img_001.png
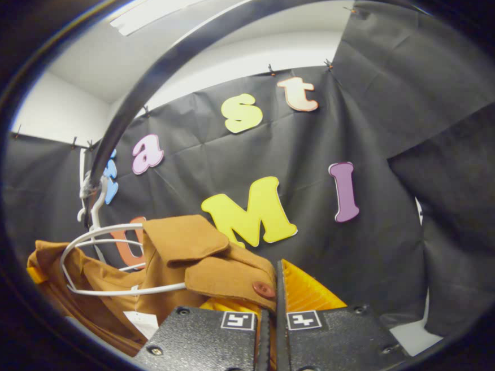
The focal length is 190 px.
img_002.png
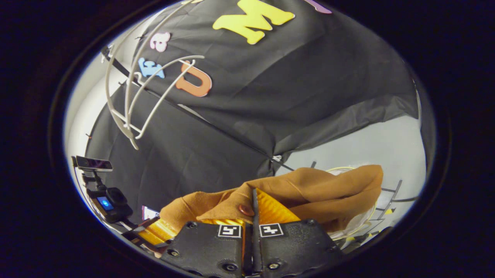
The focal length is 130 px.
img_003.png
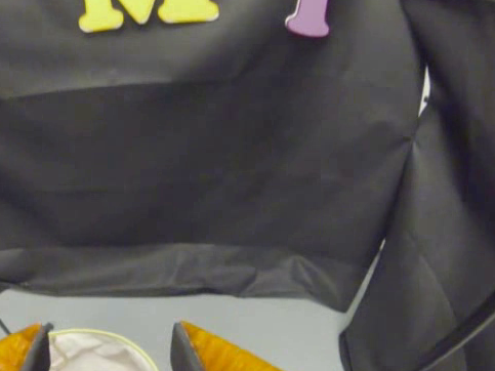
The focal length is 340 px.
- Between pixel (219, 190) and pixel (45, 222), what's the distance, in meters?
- 0.632 m
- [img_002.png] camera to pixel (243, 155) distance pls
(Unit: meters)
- 1.167 m
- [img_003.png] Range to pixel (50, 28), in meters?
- 0.640 m
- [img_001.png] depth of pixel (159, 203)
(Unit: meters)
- 0.783 m
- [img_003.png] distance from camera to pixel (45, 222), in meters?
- 0.992 m
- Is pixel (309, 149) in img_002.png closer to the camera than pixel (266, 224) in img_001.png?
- No
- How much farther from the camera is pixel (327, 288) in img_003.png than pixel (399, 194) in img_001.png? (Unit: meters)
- 0.575 m
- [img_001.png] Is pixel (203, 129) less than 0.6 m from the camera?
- No
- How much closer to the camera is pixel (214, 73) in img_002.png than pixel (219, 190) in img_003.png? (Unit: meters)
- 0.406 m
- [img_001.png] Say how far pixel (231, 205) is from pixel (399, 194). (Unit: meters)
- 0.834 m
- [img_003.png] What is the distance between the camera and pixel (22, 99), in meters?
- 0.722 m
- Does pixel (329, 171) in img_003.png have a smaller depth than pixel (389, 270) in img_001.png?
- No
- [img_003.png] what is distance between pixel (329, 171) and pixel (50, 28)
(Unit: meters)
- 0.966 m
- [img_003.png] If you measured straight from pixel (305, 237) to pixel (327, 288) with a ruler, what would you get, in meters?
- 0.255 m
